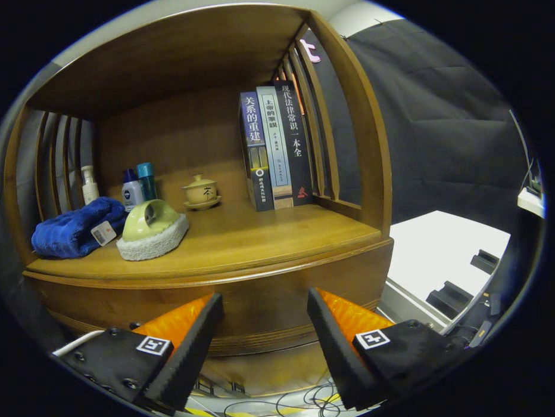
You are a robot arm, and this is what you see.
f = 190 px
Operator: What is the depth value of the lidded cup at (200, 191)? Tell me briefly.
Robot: Maybe 0.405 m.
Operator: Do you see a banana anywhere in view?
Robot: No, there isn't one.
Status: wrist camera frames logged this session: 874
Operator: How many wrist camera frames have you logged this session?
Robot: I have logged 874 frames this session.
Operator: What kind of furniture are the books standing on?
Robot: A wooden shelf
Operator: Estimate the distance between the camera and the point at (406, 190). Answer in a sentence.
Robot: It's 0.916 m away.
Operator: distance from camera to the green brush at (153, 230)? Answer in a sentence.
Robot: It's about 0.180 m away.
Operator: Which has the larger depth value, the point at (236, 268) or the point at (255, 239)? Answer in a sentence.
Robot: The point at (255, 239) is the more distant one.
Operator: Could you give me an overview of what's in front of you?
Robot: A wooden shelf unit holds a folded blue cloth, a brush with a green handle, a few bottles, a small lidded cup and three upright books. My two gripper fingers, with orange parts, reach in from the bottom of the view. Dark fabric hangs on the right, above a white surface.
